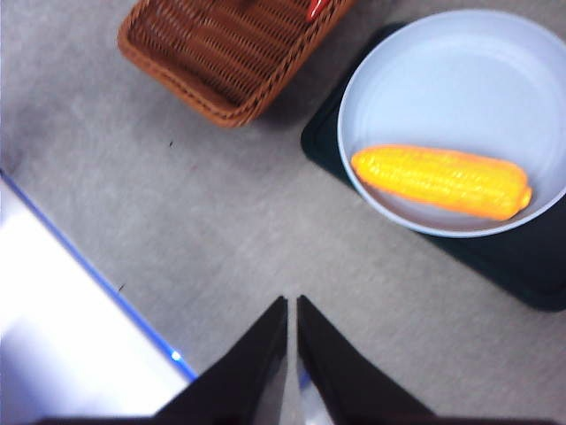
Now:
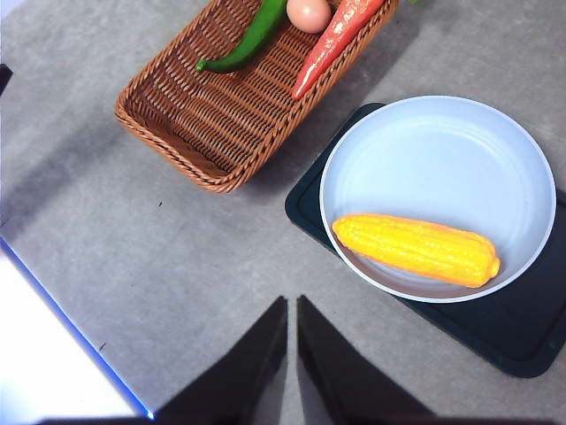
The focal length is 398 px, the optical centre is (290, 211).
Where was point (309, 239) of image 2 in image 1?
[326, 175]
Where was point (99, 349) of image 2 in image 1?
[119, 290]
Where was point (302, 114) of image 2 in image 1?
[318, 36]
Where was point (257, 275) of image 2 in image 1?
[273, 214]
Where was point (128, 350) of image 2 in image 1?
[148, 289]
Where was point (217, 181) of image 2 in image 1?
[228, 115]
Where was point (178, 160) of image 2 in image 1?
[186, 93]
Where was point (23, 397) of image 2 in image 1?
[49, 336]
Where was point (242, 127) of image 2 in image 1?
[254, 55]
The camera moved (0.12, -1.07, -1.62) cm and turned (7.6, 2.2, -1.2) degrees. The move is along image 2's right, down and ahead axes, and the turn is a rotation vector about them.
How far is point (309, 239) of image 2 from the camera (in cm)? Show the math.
Match in image 1: (326, 175)
Lens distortion: small
Corrected for the turn = (326, 175) rotated by (-7.6, -2.2, 1.2) degrees = (311, 229)
Disparity in y = 229 - 239 = -10 px
Pixels from centre = 229 - 211 = 18 px
Depth = (focal length * move down - pixels from centre * move ahead) / disparity = (398 * (-1.07) - 18 * (-1.62)) / (-10) = (-425.86 - (-29.16)) / (-10) = -396.7 / (-10) = 39.7 cm
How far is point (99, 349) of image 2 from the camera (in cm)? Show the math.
Match in image 1: (119, 290)
Lens distortion: small
Corrected for the turn = (119, 290) rotated by (-7.6, -2.2, 1.2) degrees = (92, 345)
Disparity in x = 92 - 99 = -7 px, too small to triangulate
Depth ~ 40.3 cm
